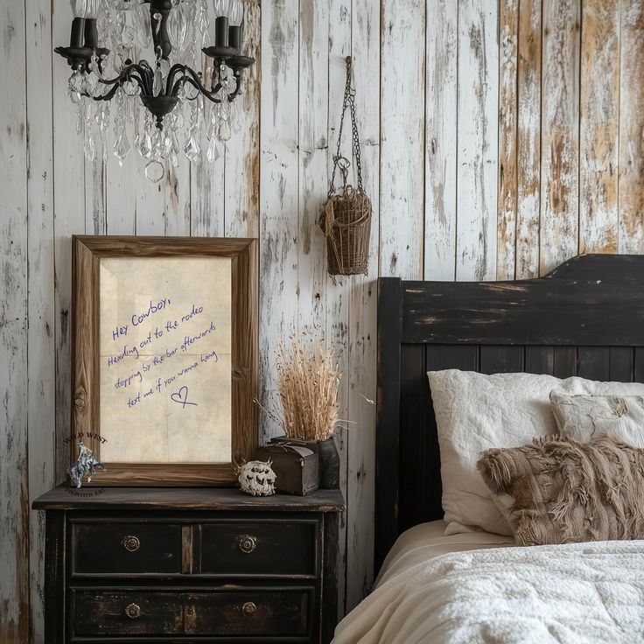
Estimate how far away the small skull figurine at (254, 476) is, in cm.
219.1
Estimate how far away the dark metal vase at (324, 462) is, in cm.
229.3
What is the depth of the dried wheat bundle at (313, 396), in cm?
232.0
